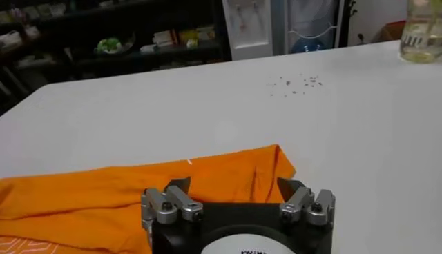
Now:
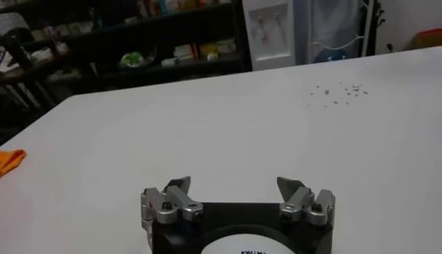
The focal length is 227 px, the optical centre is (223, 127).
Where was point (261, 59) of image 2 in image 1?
[240, 46]
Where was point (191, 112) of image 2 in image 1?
[166, 102]
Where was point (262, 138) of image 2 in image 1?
[228, 125]
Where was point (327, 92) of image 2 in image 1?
[288, 82]
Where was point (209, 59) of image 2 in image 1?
[189, 46]
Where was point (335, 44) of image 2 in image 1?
[310, 33]
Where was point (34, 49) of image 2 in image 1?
[2, 32]
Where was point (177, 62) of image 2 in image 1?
[157, 49]
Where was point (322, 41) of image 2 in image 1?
[298, 30]
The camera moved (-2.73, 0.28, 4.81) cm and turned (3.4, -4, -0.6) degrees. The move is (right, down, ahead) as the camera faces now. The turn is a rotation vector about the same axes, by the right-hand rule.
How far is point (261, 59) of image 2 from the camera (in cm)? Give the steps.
Match in image 1: (240, 46)
Lens distortion: small
Without the rotation = (240, 46) rotated by (-3.4, 4, 0.6) degrees = (256, 61)
Parallax in x = 256 - 261 = -5 px, too small to triangulate
Estimated depth ≈ 158.7 cm
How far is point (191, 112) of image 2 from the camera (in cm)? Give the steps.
Match in image 1: (166, 102)
Lens distortion: small
Without the rotation = (166, 102) rotated by (-3.4, 4, 0.6) degrees = (183, 115)
Parallax in x = 183 - 191 = -8 px, too small to triangulate
Estimated depth ≈ 53.5 cm
